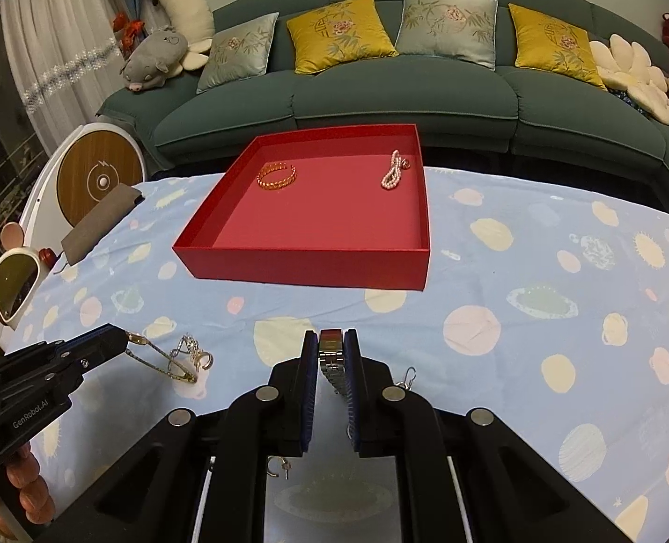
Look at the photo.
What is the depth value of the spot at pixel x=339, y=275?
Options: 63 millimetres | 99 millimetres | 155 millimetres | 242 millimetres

242 millimetres

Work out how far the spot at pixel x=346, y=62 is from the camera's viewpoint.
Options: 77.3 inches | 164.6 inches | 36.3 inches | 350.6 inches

36.3 inches

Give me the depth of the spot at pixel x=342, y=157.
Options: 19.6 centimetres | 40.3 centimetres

40.3 centimetres

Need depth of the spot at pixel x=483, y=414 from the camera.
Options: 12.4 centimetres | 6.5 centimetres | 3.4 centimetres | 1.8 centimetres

6.5 centimetres

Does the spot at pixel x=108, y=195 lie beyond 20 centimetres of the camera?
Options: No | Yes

Yes

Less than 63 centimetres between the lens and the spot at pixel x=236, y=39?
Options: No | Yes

No

